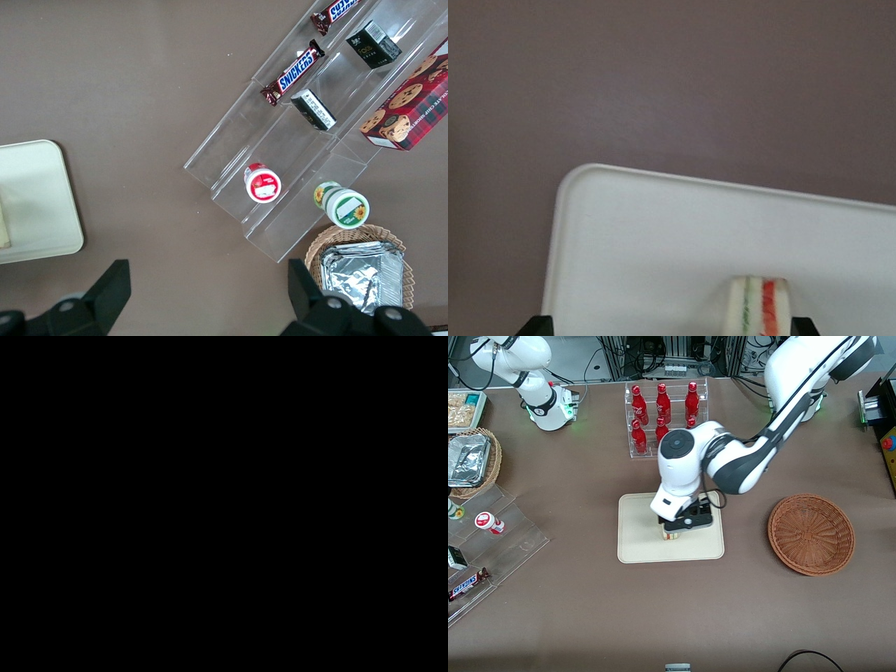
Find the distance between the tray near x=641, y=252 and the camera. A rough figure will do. approx. 364 mm
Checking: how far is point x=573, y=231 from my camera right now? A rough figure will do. approx. 371 mm
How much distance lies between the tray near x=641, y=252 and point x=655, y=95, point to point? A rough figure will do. approx. 143 mm
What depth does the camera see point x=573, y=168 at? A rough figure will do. approx. 377 mm
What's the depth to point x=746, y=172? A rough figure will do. approx. 360 mm
